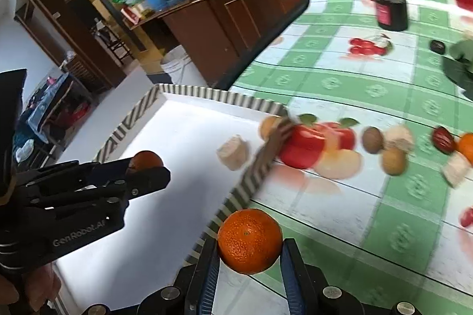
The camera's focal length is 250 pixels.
Pushing it toward the image centre, which direction does the tan round fruit seen at (393, 158) go: left or right?

Left.

Which arrow key, right or left, moves a cursor on this image from the tan round fruit seen at (393, 158) toward the orange seen at (248, 238)?

Left.

Imagine walking toward the camera from a point far beyond both objects along its line of sight. Which would you reach first, the tan round fruit seen at (393, 158) or the orange seen at (248, 238)?

The tan round fruit.

With y measured upward from the image's bottom edge, which of the orange seen at (248, 238) or the tan round fruit seen at (393, 158) comes first when sorting by y descending?

The tan round fruit.

In 'the orange seen at (248, 238) is ___ the camera than the tan round fruit seen at (393, 158)', which phrase, closer to or farther from, would make the sentence right?

Closer to.

